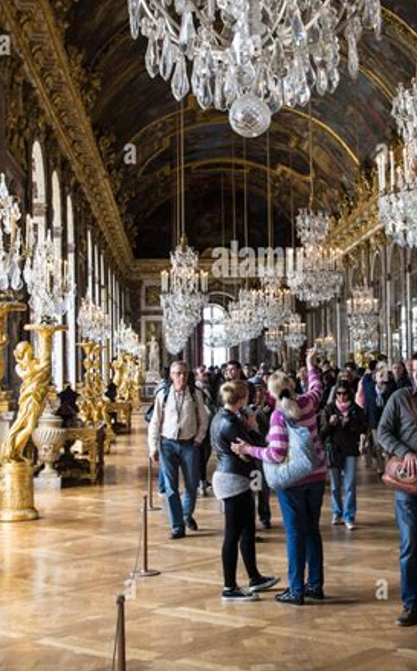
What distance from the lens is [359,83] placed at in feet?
81.4

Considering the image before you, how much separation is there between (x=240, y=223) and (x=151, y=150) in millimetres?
12500

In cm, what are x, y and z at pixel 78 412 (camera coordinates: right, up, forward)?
(-191, -113, 1406)

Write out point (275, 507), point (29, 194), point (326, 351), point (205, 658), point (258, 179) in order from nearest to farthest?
point (205, 658)
point (275, 507)
point (29, 194)
point (326, 351)
point (258, 179)

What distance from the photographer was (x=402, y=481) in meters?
5.19

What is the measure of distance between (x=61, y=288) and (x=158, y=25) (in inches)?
221

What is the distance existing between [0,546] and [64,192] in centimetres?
1213

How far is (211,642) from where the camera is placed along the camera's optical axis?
4.93m

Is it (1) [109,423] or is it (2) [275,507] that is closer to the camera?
(2) [275,507]

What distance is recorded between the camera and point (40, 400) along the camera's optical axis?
31.7 feet

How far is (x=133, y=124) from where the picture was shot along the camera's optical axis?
92.4 feet

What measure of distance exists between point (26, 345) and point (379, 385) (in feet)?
14.7

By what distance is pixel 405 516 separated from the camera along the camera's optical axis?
5.24 metres

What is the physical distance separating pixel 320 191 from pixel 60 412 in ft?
80.6

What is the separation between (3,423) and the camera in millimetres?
10965

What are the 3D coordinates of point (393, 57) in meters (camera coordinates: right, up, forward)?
(4.37, 6.60, 21.88)

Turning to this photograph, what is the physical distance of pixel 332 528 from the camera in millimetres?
8536

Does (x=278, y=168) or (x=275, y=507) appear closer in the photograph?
(x=275, y=507)

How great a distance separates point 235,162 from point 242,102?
110ft

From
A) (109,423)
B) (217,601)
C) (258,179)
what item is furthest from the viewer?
(258,179)

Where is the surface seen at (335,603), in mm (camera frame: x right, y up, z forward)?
(768, -1619, 5720)

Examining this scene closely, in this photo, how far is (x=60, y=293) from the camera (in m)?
11.1
